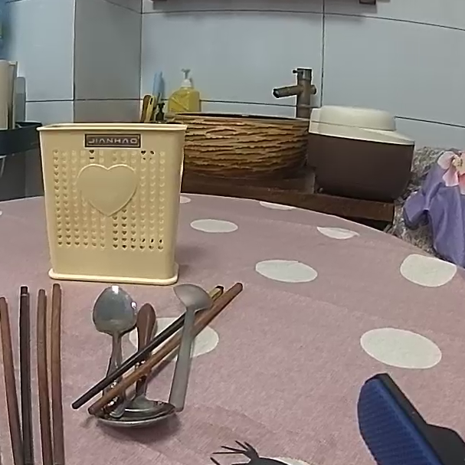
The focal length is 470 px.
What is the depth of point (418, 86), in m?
1.195
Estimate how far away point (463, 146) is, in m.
1.193
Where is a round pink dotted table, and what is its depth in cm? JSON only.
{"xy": [322, 363], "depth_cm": 32.8}
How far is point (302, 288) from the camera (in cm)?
46.9
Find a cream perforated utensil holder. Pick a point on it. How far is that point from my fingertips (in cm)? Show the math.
Where the fingertips would meet: pixel (170, 376), depth ≈ 12.9 cm
Cream perforated utensil holder: pixel (112, 214), depth ≈ 45.3 cm
Forward = object depth − fingertip depth = 45.3 − 12.9 = 32.4 cm
Right of the fingertips ≈ -5.3 cm
Down from the fingertips ≈ -6.7 cm
Distance = √(forward² + right² + down²) = √(32.4² + (-5.3)² + (-6.7)²) = 33.5 cm
